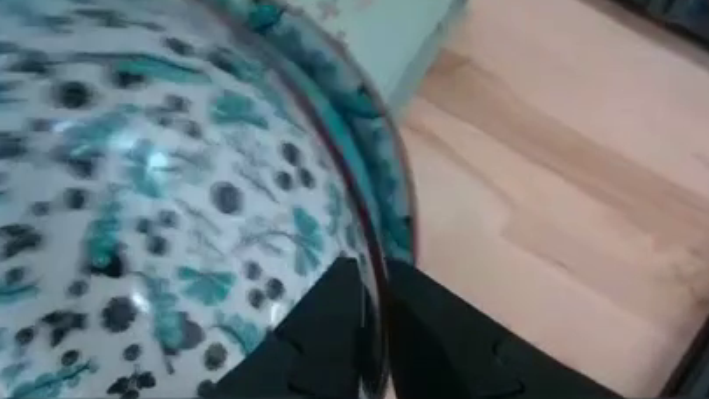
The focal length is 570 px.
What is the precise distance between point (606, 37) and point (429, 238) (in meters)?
0.14

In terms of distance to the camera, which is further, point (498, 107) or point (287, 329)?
point (498, 107)

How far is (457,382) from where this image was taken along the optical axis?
0.224ft

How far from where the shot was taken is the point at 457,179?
317 millimetres

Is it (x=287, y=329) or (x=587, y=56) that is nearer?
(x=287, y=329)

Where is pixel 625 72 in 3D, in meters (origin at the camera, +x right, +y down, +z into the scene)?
(0.144, -0.068, 0.311)

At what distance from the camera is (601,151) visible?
0.31 metres

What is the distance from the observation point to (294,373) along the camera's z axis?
0.06m

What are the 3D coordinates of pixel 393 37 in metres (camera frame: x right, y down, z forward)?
(0.013, -0.056, 0.196)

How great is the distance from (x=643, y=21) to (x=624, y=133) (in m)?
0.06

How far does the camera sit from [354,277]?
0.10 m

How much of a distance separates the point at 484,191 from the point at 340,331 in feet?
0.83

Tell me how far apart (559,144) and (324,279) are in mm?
250

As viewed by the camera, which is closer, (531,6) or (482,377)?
(482,377)

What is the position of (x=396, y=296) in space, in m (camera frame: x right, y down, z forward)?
(0.007, 0.016, 0.093)

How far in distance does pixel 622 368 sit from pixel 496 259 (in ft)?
0.28

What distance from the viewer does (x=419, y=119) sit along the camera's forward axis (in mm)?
319

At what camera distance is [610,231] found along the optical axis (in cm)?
31.2

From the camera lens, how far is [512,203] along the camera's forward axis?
31.5 centimetres

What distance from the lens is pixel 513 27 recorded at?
315 millimetres
